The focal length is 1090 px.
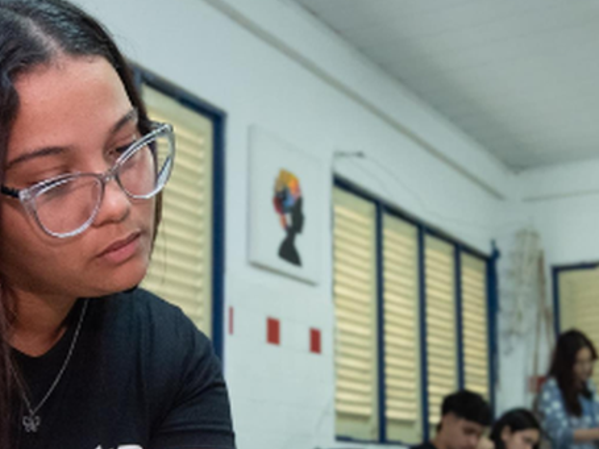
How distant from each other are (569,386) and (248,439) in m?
2.58

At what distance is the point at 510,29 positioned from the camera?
5.98m

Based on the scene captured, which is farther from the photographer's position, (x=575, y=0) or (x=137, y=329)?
(x=575, y=0)

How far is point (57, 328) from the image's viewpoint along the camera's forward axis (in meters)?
1.37

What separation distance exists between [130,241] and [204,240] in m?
3.56

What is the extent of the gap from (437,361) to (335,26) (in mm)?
2311

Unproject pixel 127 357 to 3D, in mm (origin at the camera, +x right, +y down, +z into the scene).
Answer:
(-207, 163, 1375)

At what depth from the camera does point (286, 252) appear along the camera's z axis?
17.6 feet

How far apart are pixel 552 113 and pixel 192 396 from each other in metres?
6.23

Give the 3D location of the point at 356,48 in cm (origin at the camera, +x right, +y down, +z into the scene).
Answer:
(33, -100, 628)

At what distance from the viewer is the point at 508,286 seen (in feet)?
26.3

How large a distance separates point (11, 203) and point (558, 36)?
5.18 m

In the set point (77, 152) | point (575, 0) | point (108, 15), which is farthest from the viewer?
point (575, 0)

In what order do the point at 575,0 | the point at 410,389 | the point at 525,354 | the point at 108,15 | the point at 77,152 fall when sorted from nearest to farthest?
the point at 77,152
the point at 108,15
the point at 575,0
the point at 410,389
the point at 525,354

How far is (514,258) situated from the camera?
808 centimetres

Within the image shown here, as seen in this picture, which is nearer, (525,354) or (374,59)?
(374,59)

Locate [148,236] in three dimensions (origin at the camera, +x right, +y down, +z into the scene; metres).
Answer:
(-0.18, 0.02, 1.39)

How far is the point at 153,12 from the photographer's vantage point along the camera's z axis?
4703 millimetres

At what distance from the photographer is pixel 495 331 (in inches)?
315

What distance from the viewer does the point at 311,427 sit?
5.41m

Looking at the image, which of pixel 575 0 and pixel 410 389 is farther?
pixel 410 389

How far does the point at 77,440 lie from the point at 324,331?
4.38 meters

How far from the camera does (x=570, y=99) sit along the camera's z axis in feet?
23.0
